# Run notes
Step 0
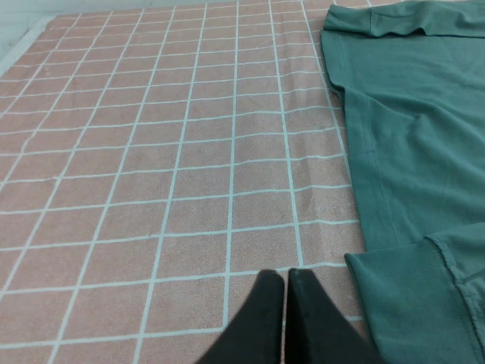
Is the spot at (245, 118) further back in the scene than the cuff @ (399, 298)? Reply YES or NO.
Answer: YES.
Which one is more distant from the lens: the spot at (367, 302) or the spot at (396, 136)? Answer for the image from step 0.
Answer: The spot at (396, 136).
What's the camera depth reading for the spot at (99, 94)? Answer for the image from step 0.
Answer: 509 mm.
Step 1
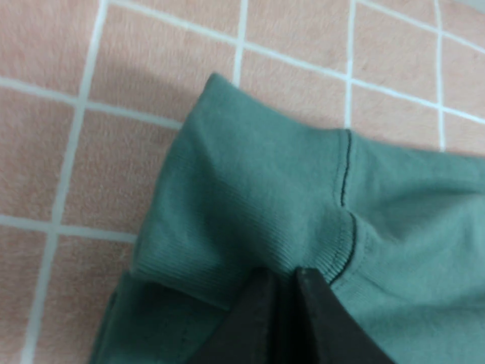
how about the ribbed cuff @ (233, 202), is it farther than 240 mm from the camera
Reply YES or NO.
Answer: NO.
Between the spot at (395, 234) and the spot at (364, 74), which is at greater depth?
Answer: The spot at (364, 74).
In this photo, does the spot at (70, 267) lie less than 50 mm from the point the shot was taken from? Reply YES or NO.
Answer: NO.
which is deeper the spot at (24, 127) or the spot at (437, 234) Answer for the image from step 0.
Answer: The spot at (24, 127).
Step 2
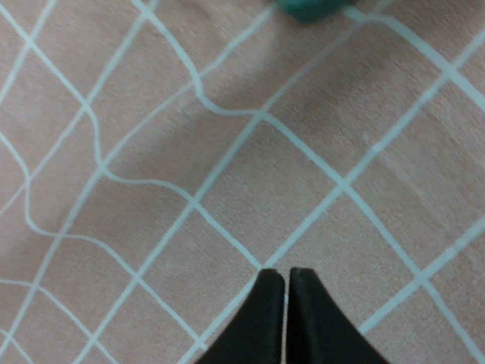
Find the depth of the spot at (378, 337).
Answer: 167 mm.
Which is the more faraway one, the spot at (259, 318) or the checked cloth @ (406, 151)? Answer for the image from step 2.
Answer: The checked cloth @ (406, 151).
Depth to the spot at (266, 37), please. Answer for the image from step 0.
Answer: 592 mm.
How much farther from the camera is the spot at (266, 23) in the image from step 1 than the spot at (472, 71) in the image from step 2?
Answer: 49 mm.
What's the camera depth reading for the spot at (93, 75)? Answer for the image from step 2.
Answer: 194 mm.
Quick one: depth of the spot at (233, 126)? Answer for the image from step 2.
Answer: 172 mm.
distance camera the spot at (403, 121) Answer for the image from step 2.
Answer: 144 mm.
